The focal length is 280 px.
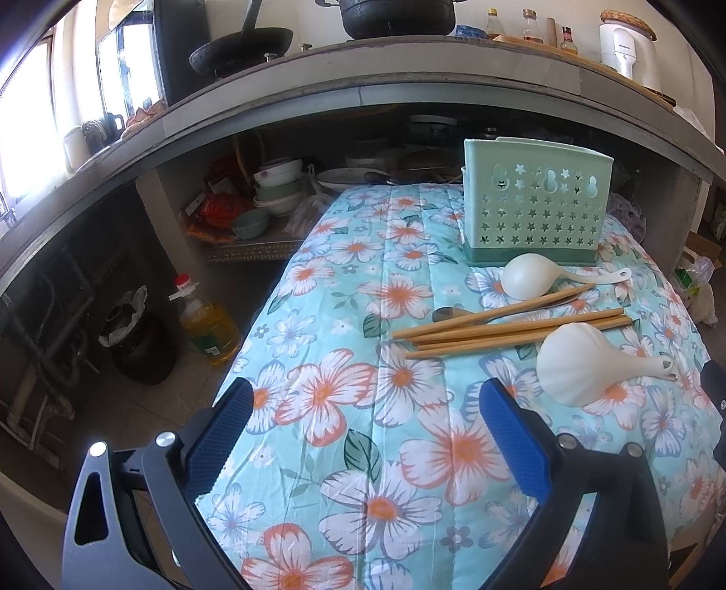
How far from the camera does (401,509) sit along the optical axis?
125 millimetres

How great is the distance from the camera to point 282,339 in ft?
0.796

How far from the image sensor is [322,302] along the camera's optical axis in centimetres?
26.1

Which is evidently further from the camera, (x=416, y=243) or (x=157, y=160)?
(x=157, y=160)

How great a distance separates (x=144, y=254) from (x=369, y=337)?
1039mm

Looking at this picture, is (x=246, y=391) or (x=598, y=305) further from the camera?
(x=598, y=305)

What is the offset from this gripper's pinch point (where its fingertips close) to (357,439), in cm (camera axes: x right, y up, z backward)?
(-0.4, -4.9, -3.1)

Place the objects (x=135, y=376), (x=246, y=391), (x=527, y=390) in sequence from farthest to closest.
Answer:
(x=135, y=376) → (x=527, y=390) → (x=246, y=391)

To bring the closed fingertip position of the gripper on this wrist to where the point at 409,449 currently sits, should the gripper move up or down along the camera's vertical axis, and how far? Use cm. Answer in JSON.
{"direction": "down", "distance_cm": 5.2}

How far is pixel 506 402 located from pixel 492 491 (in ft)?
0.267

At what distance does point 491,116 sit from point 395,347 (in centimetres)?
83.8

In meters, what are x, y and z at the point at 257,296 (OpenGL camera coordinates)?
(-0.416, 0.038, -1.038)

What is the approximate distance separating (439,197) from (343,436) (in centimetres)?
40.3

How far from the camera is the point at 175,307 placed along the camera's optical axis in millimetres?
709

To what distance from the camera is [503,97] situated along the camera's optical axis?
0.320 meters

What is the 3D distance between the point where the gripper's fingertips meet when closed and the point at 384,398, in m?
0.060

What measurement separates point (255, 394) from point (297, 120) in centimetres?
99.2

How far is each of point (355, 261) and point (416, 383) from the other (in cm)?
16.8

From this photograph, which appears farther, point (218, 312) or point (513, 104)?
point (218, 312)

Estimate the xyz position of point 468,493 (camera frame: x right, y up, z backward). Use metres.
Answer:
(0.060, -0.107, -0.125)

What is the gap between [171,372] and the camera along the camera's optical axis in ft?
2.747

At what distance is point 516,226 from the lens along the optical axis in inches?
10.30

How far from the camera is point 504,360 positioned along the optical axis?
196 millimetres

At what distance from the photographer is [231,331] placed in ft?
2.674

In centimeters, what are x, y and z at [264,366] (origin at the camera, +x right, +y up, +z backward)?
(-8.5, -5.1, -22.5)

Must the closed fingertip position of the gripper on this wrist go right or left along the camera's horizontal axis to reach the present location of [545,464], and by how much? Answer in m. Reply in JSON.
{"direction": "right", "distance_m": 0.051}

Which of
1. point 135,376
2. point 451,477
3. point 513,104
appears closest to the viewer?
point 451,477
